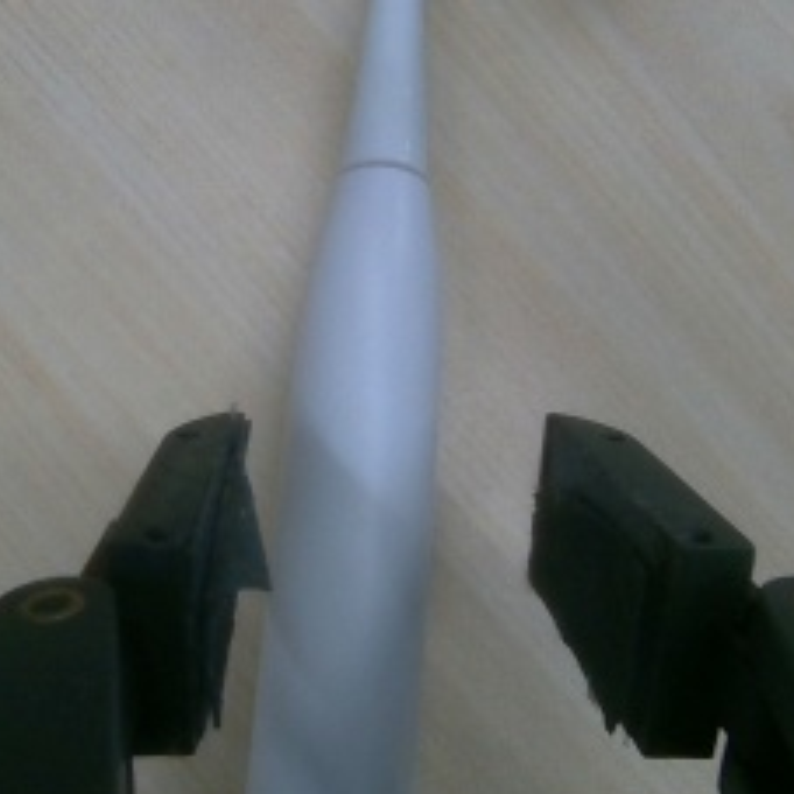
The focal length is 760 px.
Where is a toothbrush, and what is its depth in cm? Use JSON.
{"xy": [330, 792], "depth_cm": 11.0}
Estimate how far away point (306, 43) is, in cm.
15.0
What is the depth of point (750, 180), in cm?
15.2
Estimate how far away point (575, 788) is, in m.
0.133
